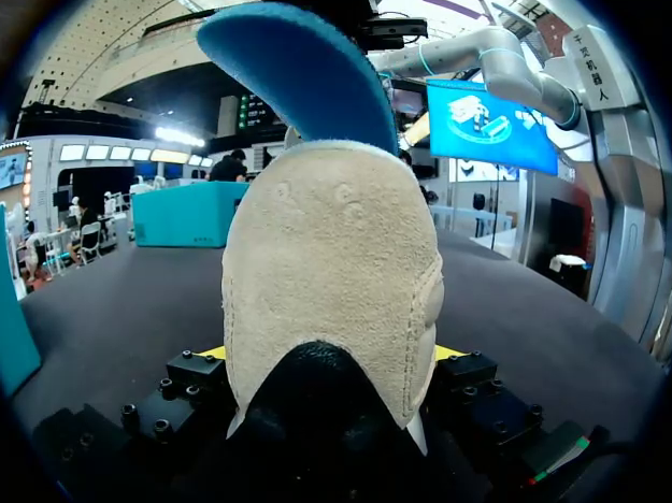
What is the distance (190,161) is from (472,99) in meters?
6.645

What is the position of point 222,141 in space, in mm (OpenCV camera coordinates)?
(-3220, -3150, 5338)

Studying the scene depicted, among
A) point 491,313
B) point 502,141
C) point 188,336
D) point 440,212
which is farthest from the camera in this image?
point 440,212

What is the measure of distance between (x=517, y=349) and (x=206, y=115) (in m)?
7.124

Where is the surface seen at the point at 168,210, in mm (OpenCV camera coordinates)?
(-382, -97, 410)

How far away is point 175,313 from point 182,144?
22.468 feet

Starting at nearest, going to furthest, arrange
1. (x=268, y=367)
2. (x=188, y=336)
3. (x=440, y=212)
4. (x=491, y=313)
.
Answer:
(x=268, y=367) < (x=188, y=336) < (x=491, y=313) < (x=440, y=212)

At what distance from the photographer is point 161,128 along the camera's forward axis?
3.932 m

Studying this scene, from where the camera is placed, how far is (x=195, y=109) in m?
4.471

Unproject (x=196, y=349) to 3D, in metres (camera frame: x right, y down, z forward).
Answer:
(-0.106, 0.075, 0.138)

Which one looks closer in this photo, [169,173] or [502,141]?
[502,141]

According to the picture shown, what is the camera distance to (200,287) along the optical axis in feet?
0.811

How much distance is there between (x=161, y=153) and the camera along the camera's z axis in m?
4.220

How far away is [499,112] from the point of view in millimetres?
1085

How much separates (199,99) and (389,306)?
6.968m

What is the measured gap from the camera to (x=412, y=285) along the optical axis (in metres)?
0.056

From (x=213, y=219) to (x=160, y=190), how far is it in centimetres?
17.3

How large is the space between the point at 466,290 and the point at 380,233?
0.260 meters

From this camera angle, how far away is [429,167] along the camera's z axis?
179.03 inches

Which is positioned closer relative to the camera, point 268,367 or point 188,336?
point 268,367

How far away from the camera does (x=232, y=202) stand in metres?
0.478

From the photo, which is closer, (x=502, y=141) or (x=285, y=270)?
(x=285, y=270)

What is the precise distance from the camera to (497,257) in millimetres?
410
